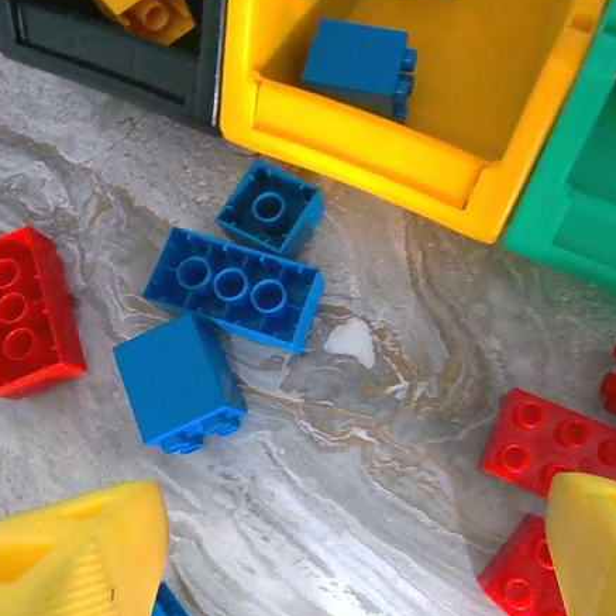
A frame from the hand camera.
Prompt: Is the x-value of the blue brick at pixel x=185, y=398 larger than that of the short red block at pixel x=21, y=313 in the image?
A: yes B: no
Response: A

Prompt: Which side of the blue brick at pixel x=185, y=398, left or right in the image, would need padding to protect it from a sideways knock against the short red block at pixel x=21, y=313?
A: right B: left
Response: B

